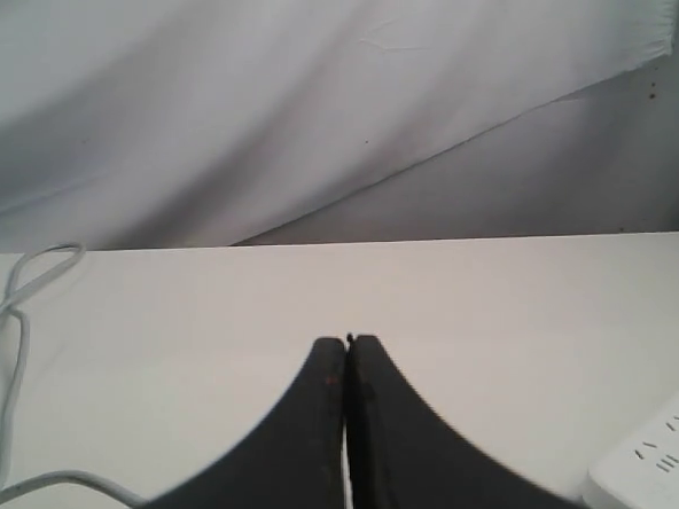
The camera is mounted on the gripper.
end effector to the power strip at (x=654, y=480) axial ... 17.2 centimetres
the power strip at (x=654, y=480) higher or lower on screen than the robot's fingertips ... Lower
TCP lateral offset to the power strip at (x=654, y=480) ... Right 18.6 centimetres
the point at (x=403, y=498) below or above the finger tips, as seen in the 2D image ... Below
